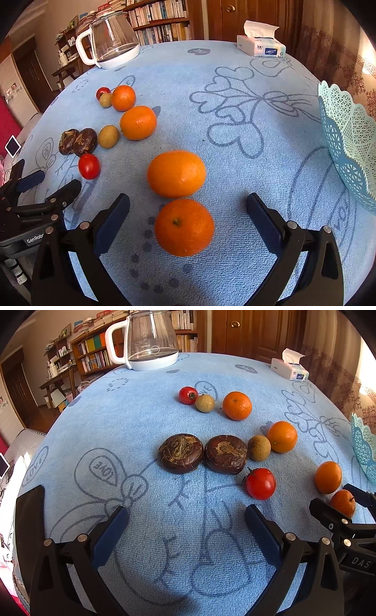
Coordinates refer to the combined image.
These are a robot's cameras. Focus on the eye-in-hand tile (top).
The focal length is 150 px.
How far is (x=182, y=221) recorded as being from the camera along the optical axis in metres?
0.077

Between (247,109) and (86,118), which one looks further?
(86,118)

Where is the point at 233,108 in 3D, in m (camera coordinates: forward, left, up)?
(0.171, -0.059, 0.058)

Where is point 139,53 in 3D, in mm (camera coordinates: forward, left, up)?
(378, 156, 338)

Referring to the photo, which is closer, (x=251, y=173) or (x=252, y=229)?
(x=252, y=229)

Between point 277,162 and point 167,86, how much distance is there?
0.647 ft

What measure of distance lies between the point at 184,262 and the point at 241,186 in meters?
0.077

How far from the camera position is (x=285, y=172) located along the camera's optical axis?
116mm

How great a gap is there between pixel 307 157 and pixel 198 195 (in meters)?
0.130

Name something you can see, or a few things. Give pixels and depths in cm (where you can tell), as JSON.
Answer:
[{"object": "tissue pack", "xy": [261, 46], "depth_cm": 26.2}, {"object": "teal lattice basket", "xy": [348, 146]}, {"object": "orange", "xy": [184, 227], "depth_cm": 7.5}]

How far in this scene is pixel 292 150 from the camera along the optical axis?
0.128 m

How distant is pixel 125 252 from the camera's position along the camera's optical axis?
0.288 ft

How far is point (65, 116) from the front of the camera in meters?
0.222

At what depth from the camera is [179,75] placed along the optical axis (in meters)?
0.238

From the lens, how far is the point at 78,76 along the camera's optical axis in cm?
199.3

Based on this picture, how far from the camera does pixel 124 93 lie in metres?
0.175

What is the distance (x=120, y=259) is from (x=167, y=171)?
0.084m

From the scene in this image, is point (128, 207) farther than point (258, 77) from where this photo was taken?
No
